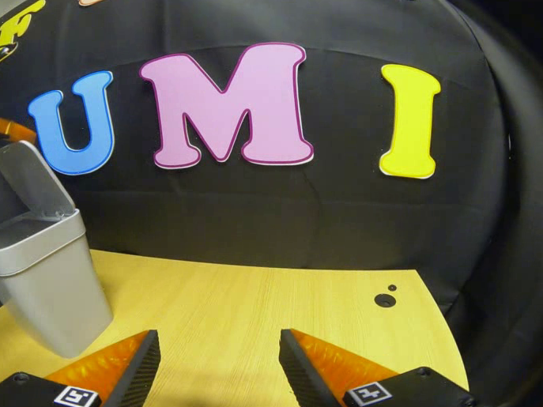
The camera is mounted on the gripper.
What's the spatial distance between the wooden desktop near (x=253, y=310) and point (x=152, y=208)? (Unit: cm)
39.0 cm
How far away does point (x=152, y=208) sit from the point where this was shot? (Unit: cm)
61.0 cm
How far does point (x=119, y=59) sit from point (x=399, y=256)? (Unit: cm)
90.8 cm
the depth at the wooden desktop near (x=253, y=310)? (Unit: cm)
50.1 cm
which is deeper point (x=330, y=288) or point (x=367, y=122)
Point (x=330, y=288)
How much more distant than point (x=119, y=59) is point (x=399, y=256)? (Unit: cm)
18.5 cm
What's the camera depth reading for point (x=135, y=147)? (Unit: cm)
53.3 cm
Quick check: how far is point (x=135, y=147) from point (x=367, y=122)? (Unit: cm)
52.6 cm
